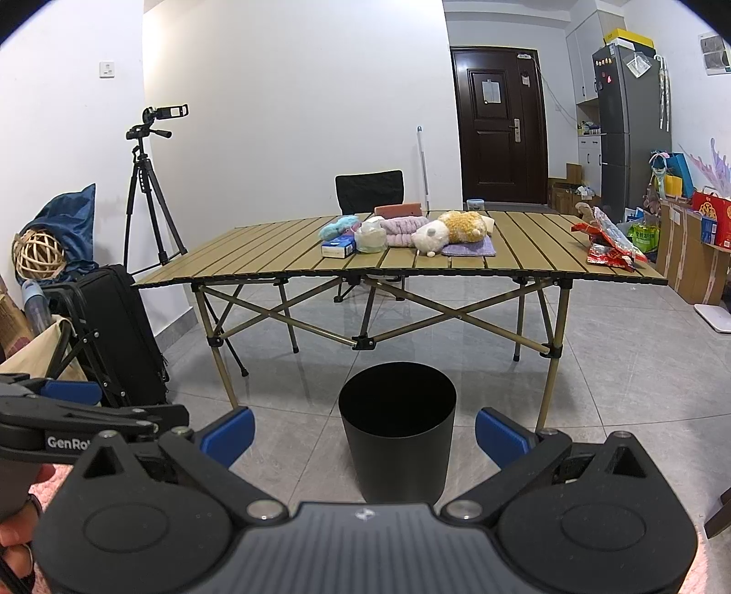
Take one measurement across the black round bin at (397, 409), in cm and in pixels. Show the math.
True span ≈ 18.6 cm
Edges: (346, 431), (452, 434)
Span in pixels = √((452 − 346)² + (434 − 431)²) = 106 px
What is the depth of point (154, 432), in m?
0.137
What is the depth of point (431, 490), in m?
0.631
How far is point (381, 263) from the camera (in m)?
0.583
